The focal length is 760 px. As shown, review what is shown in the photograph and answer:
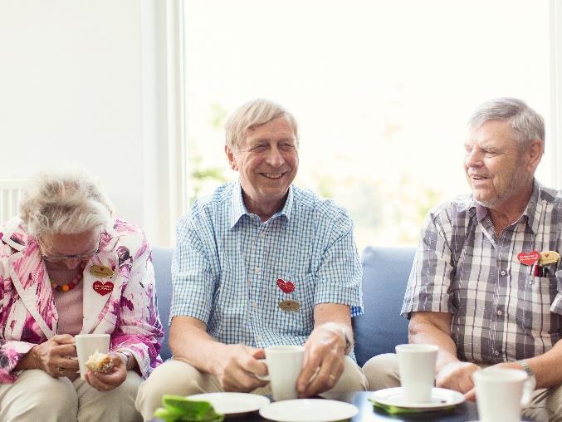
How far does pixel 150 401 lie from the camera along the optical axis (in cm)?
193

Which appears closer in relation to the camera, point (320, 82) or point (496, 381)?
point (496, 381)

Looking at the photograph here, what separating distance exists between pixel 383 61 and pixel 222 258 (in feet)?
4.47

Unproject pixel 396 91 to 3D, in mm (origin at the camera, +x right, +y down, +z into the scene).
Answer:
(493, -509, 3257)

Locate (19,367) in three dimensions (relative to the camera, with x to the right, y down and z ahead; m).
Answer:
(-0.73, 0.44, 2.12)

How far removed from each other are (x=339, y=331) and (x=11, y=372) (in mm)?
921

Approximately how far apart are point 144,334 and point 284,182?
627 mm

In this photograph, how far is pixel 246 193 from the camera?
7.87 feet

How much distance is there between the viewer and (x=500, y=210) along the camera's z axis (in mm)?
2279

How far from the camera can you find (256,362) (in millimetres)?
1753

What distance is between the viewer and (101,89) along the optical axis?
322cm

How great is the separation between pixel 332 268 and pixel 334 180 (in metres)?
1.10

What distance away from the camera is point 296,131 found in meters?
2.36

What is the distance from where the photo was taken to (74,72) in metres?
3.25

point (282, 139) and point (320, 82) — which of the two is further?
point (320, 82)

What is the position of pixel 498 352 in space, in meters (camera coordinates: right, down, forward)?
(0.63, 0.41, 2.20)

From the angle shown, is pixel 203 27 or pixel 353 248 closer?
pixel 353 248

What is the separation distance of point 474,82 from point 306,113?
72 centimetres

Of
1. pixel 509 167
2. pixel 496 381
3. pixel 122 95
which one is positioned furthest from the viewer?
pixel 122 95

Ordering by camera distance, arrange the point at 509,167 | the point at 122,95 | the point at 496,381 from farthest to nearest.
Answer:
the point at 122,95, the point at 509,167, the point at 496,381

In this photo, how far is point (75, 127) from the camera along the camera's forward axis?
325cm

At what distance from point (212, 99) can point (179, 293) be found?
54.6 inches

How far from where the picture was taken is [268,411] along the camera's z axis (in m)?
1.55
